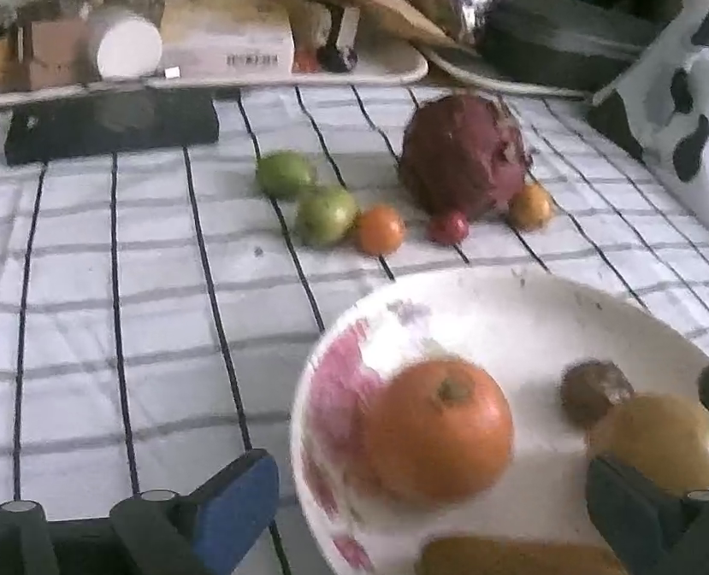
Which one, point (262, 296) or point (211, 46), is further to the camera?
point (211, 46)

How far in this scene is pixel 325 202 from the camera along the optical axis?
0.327 metres

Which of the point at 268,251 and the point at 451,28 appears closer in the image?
the point at 268,251

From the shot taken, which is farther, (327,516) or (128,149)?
(128,149)

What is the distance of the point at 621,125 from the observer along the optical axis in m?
0.510

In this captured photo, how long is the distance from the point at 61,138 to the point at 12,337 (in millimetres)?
167

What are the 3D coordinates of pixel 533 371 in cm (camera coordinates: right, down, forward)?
(8.0, 3.8, 27.7)

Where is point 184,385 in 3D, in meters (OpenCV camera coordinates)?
(-0.071, 0.040, 0.254)

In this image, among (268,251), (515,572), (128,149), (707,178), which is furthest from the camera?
(707,178)

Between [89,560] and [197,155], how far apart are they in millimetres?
334

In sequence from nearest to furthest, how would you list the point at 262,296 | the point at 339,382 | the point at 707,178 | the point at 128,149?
the point at 339,382, the point at 262,296, the point at 128,149, the point at 707,178

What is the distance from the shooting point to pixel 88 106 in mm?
399

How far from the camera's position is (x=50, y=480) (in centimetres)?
20.9

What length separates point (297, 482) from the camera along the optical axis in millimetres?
189

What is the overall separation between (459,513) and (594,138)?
1.298ft

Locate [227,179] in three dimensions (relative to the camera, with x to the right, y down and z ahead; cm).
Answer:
(-7.7, -6.5, 37.5)

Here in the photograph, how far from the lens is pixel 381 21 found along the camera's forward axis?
0.536 m

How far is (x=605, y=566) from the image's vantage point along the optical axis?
161mm

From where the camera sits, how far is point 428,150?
13.57 inches

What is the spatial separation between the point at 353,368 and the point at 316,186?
0.164 metres

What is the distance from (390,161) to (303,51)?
0.174 metres

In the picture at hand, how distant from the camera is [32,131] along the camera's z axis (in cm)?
37.1

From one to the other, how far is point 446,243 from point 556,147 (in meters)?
0.183
